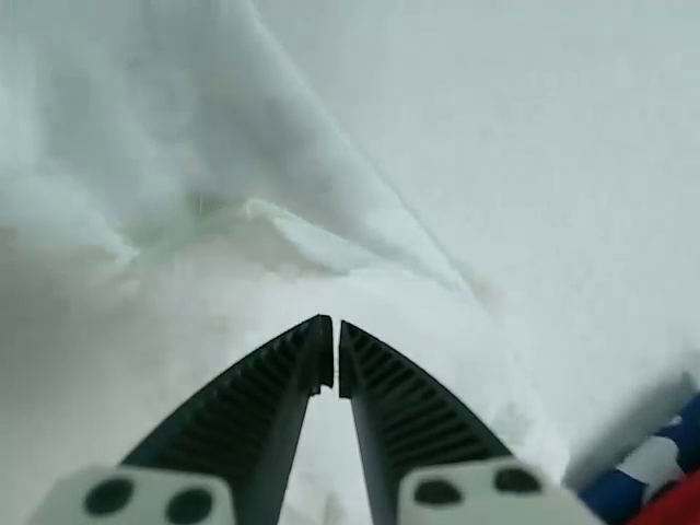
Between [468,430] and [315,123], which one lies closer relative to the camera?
[468,430]

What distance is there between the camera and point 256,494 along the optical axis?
0.263 ft

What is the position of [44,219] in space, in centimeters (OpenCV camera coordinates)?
(-10.3, -1.4, 16.2)

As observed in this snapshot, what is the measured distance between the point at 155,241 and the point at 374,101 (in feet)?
0.293

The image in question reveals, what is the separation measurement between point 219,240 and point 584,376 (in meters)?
0.152

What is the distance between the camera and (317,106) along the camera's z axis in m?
0.170

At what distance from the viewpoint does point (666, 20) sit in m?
0.185

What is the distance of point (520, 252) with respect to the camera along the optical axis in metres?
0.188

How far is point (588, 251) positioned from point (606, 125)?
1.88 inches

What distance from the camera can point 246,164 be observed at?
0.169m

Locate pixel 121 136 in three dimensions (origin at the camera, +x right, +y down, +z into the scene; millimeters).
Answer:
(-78, -41, 162)

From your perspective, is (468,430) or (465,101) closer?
(468,430)

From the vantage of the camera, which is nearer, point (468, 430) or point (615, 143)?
point (468, 430)

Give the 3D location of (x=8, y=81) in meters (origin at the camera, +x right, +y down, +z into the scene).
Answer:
(-0.111, -0.057, 0.154)

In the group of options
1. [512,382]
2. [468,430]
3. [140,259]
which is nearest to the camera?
[468,430]

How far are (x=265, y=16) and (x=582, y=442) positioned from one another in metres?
0.202

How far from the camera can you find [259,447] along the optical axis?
0.283ft

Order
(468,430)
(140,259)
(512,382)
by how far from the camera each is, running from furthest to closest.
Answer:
(512,382) > (140,259) > (468,430)

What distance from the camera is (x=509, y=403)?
0.196 metres

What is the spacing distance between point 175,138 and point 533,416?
17.0cm

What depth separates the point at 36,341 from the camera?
16.6 centimetres

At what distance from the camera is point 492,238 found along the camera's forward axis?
0.610 feet

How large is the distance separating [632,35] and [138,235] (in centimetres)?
19.3
